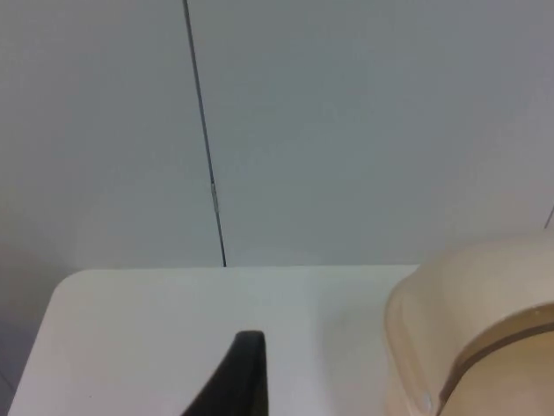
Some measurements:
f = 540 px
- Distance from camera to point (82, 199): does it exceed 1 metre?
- no
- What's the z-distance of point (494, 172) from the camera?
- ~0.591 metres
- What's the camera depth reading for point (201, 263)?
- ~0.697 metres
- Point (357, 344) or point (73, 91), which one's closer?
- point (73, 91)
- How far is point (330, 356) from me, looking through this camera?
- ~0.607 metres
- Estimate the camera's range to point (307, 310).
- ~0.656 metres
